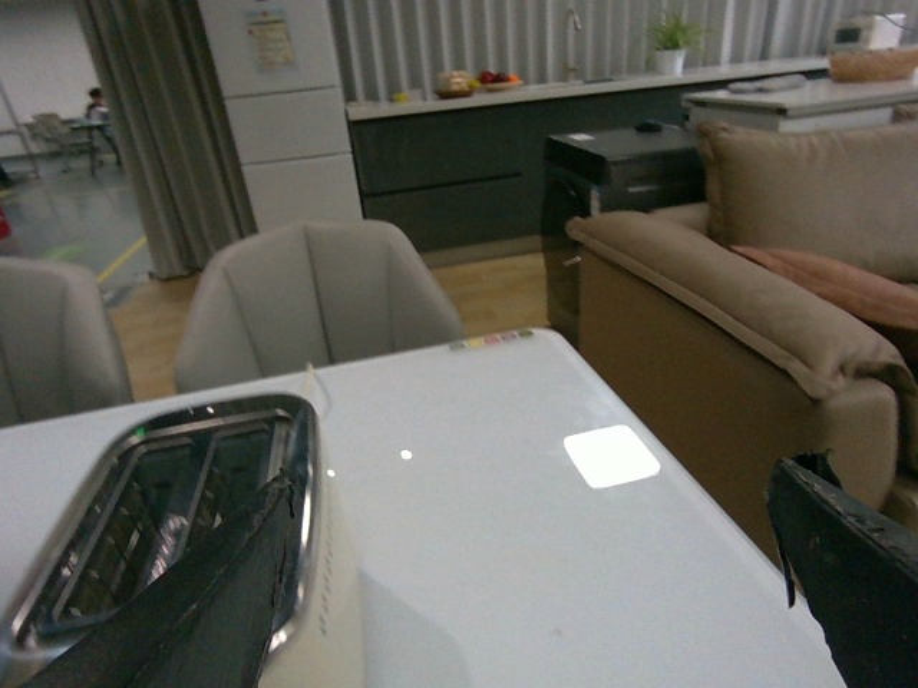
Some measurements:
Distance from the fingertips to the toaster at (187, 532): 28.4cm.
